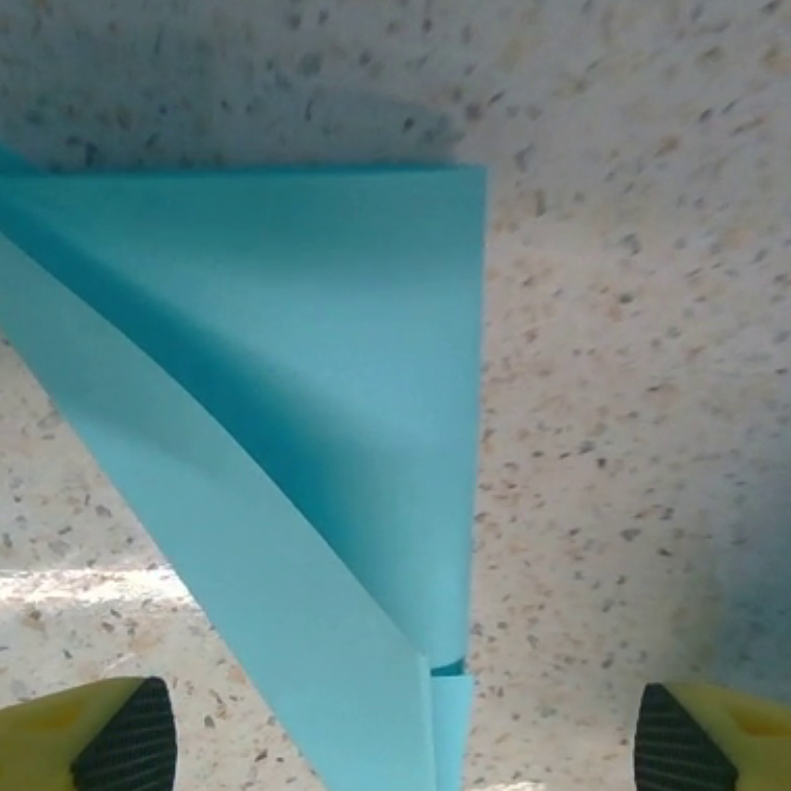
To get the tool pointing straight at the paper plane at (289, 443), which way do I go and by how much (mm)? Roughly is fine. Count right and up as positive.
(-20, 4)
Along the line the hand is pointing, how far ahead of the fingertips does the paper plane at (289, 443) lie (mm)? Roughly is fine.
58
